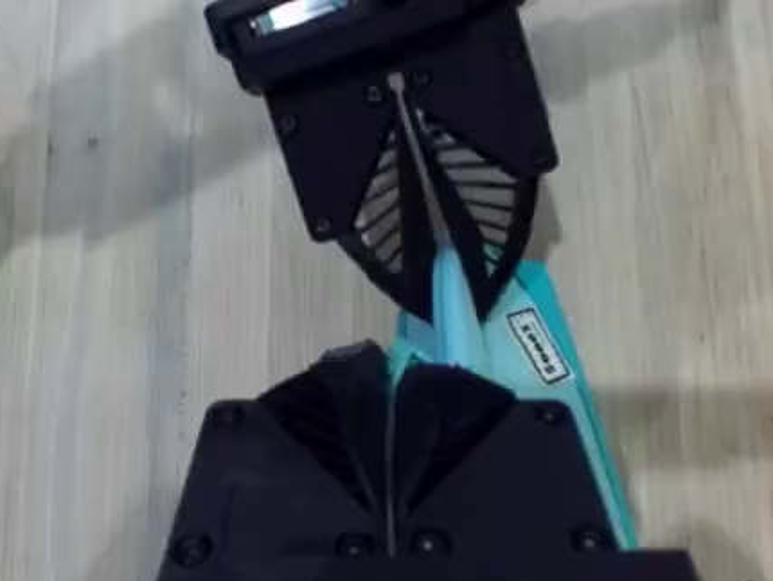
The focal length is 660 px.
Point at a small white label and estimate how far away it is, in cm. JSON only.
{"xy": [525, 322], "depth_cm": 26.6}
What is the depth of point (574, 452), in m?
0.13
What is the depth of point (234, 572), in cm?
10.4
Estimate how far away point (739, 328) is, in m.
0.30
